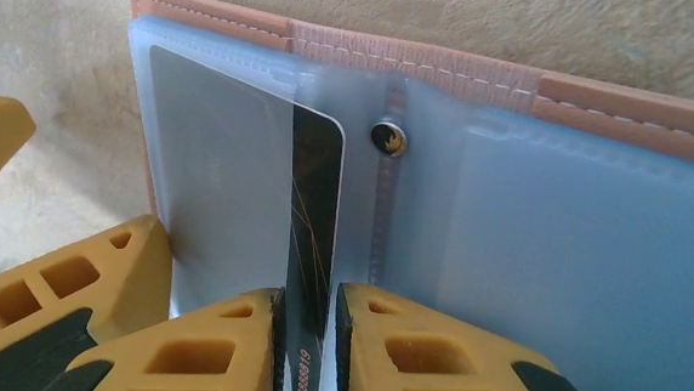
1. If columns are counted from the image's right edge, is the wallet's column number minus the dark credit card at (318, 137)'s positive or negative?
negative
2. Suppose the wallet and the dark credit card at (318, 137) swapped positions. From the camera's view, which side of the dark credit card at (318, 137) would the wallet sit on, left or right?
left
